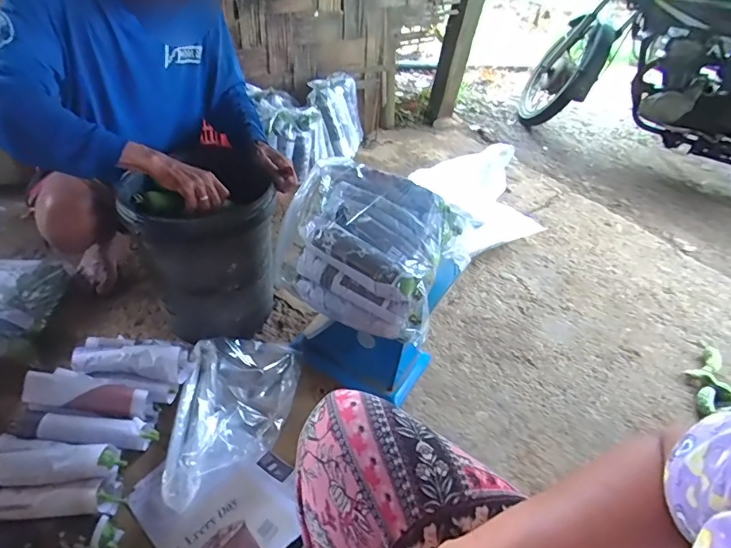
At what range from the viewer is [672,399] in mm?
1080

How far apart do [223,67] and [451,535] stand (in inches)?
42.95

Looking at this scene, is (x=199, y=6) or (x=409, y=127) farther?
(x=409, y=127)

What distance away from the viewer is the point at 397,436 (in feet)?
1.215

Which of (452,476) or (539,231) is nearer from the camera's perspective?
(452,476)

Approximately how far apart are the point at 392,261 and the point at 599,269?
109.3 centimetres

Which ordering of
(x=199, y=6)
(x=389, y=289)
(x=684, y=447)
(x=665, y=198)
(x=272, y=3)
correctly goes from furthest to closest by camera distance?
(x=665, y=198), (x=272, y=3), (x=199, y=6), (x=389, y=289), (x=684, y=447)

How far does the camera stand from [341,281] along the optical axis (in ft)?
2.259

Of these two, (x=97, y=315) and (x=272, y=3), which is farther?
(x=272, y=3)

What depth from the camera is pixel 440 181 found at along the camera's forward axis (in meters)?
1.724

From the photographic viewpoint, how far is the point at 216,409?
89.4 cm

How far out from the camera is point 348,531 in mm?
354

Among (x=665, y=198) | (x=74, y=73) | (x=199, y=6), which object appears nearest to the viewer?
(x=74, y=73)

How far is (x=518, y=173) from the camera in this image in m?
2.072

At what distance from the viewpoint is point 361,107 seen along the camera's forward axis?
2036 mm

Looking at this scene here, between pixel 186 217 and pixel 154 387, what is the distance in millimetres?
323

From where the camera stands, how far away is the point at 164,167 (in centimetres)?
79.1

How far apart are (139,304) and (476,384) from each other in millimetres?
868

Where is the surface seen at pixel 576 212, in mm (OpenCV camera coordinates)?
(820, -241, 1800)

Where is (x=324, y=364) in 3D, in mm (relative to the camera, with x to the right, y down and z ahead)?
(-95, 205, 1018)

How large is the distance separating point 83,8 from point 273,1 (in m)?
1.028

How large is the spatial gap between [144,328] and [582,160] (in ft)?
7.702

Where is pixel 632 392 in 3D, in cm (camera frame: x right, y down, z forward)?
(62.8, 28.1, 108.3)
